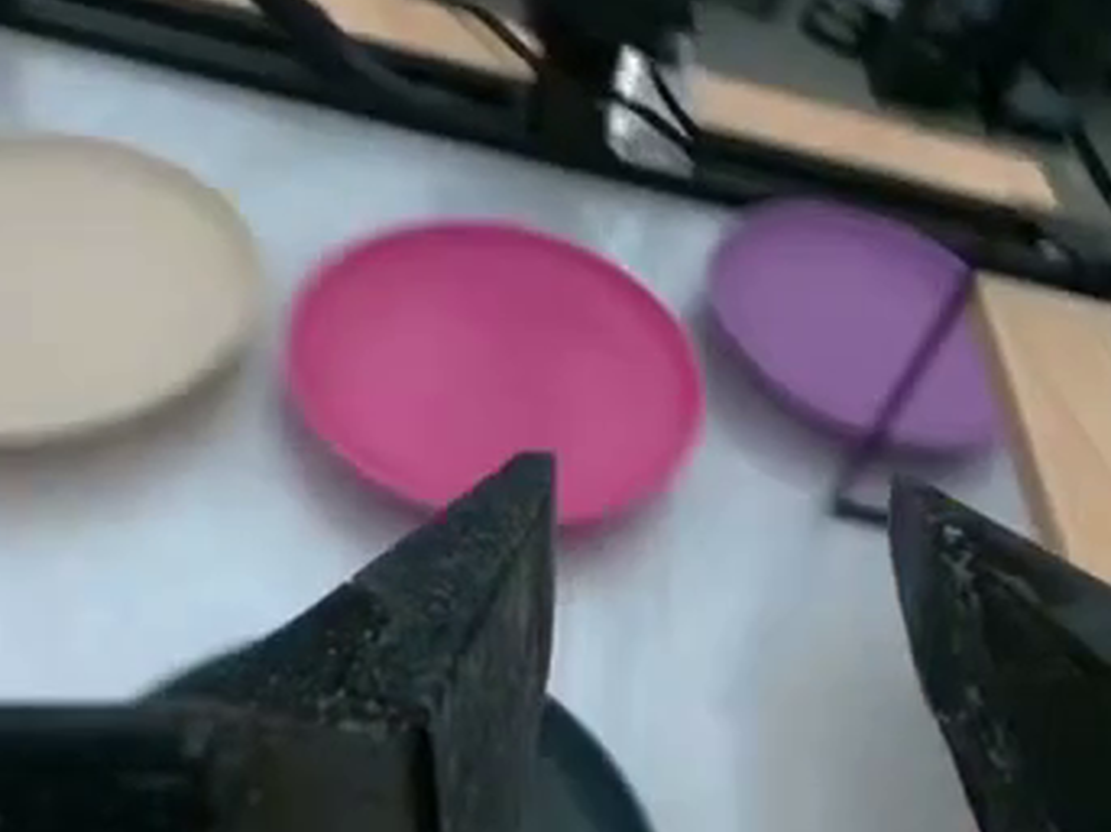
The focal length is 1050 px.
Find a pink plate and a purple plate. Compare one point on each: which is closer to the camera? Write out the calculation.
Pink plate: at (484, 348), depth ≈ 50.2 cm
Purple plate: at (837, 283), depth ≈ 61.4 cm
Depths: 50.2 < 61.4
Closer: pink plate
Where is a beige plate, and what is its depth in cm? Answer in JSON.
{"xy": [1, 286], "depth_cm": 45.4}
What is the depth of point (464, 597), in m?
0.07
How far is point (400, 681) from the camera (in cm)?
6.2
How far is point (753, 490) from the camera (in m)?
0.48
